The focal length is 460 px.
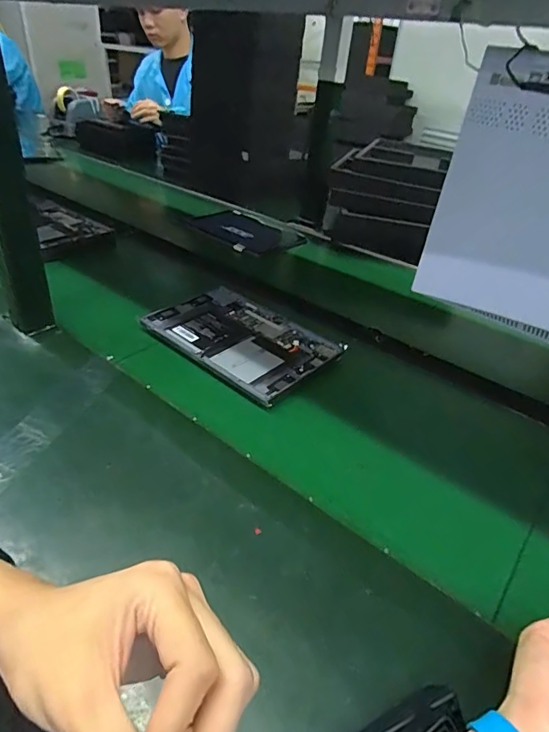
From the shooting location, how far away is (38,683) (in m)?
0.182

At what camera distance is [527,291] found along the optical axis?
0.551 m

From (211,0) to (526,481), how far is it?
1132 millimetres

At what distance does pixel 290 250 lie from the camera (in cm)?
102.8

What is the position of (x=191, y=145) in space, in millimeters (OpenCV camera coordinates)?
(-258, -684, 1431)

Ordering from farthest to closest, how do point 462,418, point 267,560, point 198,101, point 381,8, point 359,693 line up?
point 198,101 → point 381,8 → point 462,418 → point 267,560 → point 359,693

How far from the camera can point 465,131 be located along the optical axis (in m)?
0.548

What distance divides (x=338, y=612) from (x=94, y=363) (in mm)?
412

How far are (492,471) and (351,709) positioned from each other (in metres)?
0.347

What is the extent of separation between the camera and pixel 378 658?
1.073 feet

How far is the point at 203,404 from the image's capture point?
55.0 centimetres

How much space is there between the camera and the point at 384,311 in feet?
3.252

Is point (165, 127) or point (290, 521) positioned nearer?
point (290, 521)

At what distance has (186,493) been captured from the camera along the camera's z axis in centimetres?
42.9

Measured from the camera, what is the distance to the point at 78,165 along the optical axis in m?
1.530

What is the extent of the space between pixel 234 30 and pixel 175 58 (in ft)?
3.189

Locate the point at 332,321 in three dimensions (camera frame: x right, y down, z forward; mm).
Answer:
(94, -72, 742)

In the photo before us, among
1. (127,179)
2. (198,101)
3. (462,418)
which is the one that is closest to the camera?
(462,418)

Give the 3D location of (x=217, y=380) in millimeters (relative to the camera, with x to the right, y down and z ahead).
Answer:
(-72, 19, 575)

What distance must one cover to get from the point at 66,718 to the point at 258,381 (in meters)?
0.428

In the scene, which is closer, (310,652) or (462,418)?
(310,652)

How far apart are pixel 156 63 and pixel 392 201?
4.590ft

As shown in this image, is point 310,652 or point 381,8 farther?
point 381,8
